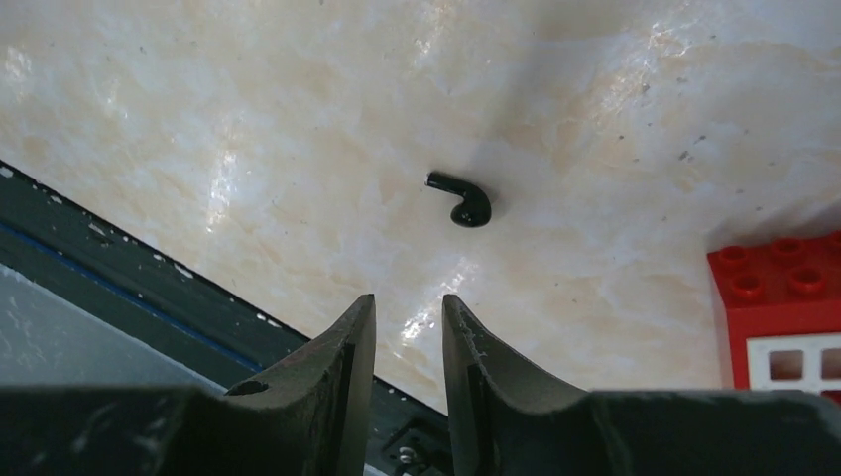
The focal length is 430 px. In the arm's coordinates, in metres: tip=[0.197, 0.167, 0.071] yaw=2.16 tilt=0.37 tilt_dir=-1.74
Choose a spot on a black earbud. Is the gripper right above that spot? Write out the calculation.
Black earbud: at (471, 212)
Spot straight below the gripper: (446, 215)
Offset right in the image ≈ 0.012 m
Offset up in the image ≈ 0.009 m
Image right, in the arm's axes = (cos(yaw), sin(yaw)) = (cos(2.16), sin(2.16)) = (-0.556, 0.831)
Image up, in the arm's axes = (-sin(yaw), cos(yaw)) = (-0.831, -0.556)
Move = offset right * image right + offset up * image up = 0.012 * (-0.556, 0.831) + 0.009 * (-0.831, -0.556) = (-0.014, 0.005) m
Goal = tip + move = (0.197, 0.167) + (-0.014, 0.005) = (0.183, 0.172) m
Length of the move = sqrt((-0.014)^2 + 0.005^2) = 0.015 m
Lined up (within 0.02 m)? 0.015 < 0.02, so yes
